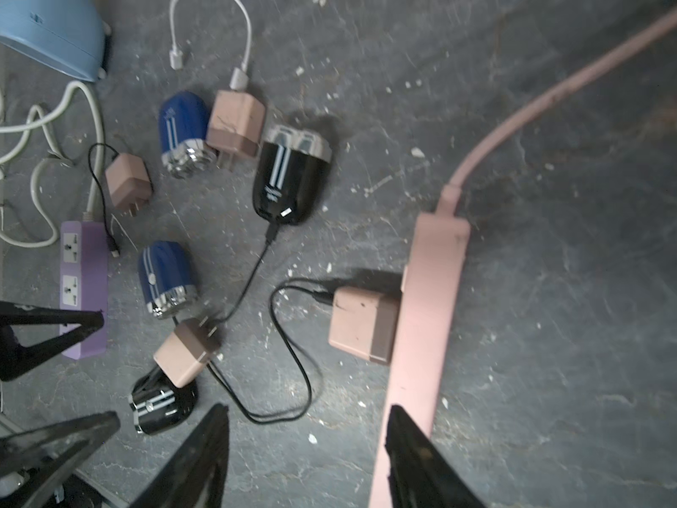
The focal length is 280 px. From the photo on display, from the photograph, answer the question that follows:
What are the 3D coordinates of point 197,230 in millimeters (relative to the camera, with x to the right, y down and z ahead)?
(-149, -23, 283)

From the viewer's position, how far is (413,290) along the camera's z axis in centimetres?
16.7

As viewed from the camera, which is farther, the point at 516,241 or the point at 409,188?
the point at 409,188

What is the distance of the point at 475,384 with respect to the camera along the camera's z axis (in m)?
0.197

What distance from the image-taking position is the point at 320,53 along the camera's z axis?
0.235 metres

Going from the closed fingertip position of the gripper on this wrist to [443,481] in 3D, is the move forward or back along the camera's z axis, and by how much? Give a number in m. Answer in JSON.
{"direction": "back", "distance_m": 0.026}

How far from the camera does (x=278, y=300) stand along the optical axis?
0.250m

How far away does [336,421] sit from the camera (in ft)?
0.757

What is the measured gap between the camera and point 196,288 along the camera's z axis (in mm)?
283

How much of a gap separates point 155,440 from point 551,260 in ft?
1.335

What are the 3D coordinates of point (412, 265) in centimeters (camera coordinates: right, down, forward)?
(4.1, 0.6, 16.7)

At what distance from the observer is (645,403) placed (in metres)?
0.170

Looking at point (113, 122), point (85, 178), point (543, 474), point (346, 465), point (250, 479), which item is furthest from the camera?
point (85, 178)

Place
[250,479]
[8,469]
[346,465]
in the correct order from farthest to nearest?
1. [250,479]
2. [346,465]
3. [8,469]

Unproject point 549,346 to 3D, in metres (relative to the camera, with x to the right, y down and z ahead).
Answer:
(0.125, 0.052, 0.184)

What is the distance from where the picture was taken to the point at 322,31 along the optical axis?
234 mm

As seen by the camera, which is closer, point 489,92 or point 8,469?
point 8,469

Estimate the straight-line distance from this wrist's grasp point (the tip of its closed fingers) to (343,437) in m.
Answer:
0.160

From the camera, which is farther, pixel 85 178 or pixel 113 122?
pixel 85 178

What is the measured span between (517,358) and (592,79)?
15.7cm

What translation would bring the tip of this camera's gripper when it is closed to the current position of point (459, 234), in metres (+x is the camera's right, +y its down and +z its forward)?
(0.073, -0.061, 0.066)

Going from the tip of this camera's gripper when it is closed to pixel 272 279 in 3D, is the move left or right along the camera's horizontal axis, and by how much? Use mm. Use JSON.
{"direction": "left", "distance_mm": 52}

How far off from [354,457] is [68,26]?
0.494 meters

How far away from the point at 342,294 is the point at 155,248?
7.78 inches

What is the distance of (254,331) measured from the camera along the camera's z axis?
0.847 feet

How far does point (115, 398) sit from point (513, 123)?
0.476 m

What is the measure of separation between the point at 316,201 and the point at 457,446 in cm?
19.3
